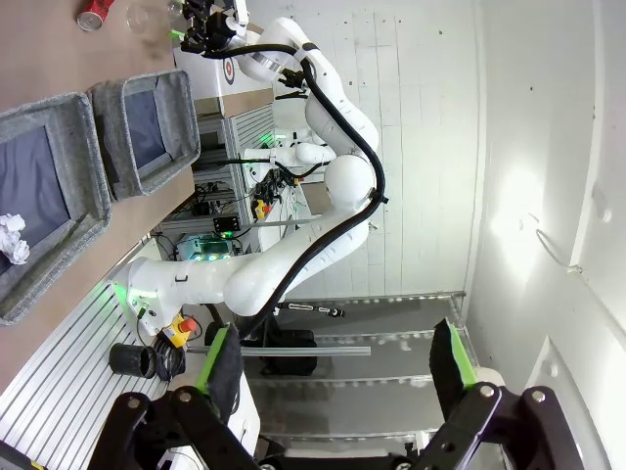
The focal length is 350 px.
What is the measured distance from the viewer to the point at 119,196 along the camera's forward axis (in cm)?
58.9

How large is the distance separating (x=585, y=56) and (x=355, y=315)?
3.49 meters

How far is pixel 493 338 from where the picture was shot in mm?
3023

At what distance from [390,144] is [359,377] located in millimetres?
2288

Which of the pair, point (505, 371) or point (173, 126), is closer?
point (173, 126)

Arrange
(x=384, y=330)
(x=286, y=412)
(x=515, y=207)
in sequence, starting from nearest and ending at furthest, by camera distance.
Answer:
(x=515, y=207) → (x=286, y=412) → (x=384, y=330)

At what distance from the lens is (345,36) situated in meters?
2.86

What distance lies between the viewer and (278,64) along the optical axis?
0.82 metres

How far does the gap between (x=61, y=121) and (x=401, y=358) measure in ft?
11.58

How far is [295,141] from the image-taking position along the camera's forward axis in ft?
8.45

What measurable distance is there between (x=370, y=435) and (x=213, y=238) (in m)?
2.06

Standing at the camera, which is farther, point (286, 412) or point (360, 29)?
point (286, 412)

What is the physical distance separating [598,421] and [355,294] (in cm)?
307.1

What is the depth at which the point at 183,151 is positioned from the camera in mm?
815

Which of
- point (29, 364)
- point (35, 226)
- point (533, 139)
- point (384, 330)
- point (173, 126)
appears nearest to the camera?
point (35, 226)

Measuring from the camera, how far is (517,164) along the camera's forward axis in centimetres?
246.5

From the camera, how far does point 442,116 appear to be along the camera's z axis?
3117 mm

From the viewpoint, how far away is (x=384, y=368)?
10.942ft

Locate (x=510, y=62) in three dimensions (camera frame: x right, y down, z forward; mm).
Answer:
(1556, -1441, 2323)

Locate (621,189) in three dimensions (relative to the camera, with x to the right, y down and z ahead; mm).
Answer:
(1476, -248, 1253)

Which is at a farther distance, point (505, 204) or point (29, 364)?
point (505, 204)

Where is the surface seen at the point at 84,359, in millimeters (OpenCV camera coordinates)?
(-519, 265, 640)

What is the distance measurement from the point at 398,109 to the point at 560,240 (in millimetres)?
1933
